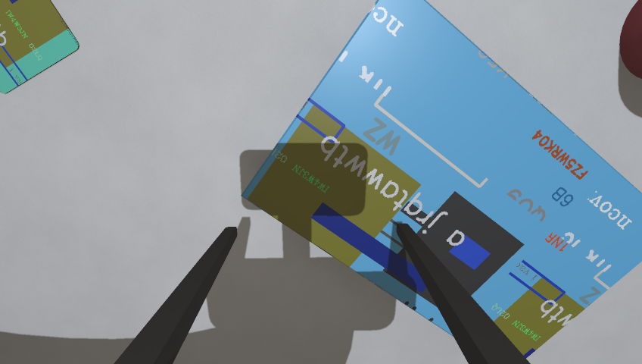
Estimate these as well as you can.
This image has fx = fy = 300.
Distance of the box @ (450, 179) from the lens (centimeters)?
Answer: It's 14.1 cm away.
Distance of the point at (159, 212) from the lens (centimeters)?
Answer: It's 18.4 cm away.
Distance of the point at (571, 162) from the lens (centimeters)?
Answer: It's 13.8 cm away.
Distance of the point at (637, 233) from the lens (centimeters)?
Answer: It's 14.8 cm away.
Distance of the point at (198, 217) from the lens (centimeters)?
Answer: It's 18.4 cm away.
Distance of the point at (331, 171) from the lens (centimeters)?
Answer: It's 14.0 cm away.
